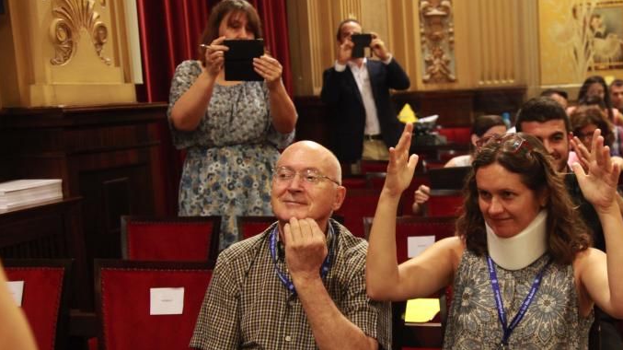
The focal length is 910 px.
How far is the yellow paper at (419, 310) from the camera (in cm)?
296.9
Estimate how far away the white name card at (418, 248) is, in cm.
300.0
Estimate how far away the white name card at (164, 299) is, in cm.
245.1
